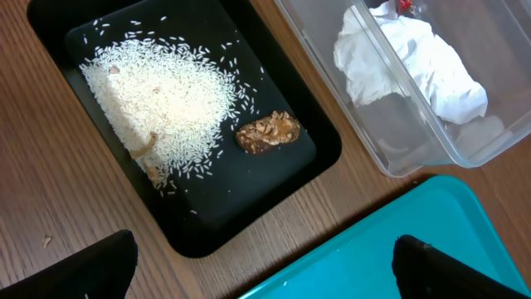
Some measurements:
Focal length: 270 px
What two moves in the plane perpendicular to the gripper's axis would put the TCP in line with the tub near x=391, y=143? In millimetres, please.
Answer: 137 to the right and 51 down
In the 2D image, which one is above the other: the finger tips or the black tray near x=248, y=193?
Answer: the black tray near x=248, y=193
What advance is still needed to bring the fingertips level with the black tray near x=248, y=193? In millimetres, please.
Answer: 159
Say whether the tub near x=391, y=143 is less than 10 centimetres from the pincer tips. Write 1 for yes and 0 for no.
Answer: 0
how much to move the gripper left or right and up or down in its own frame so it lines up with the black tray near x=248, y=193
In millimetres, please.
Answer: 18 to the left and 89 down
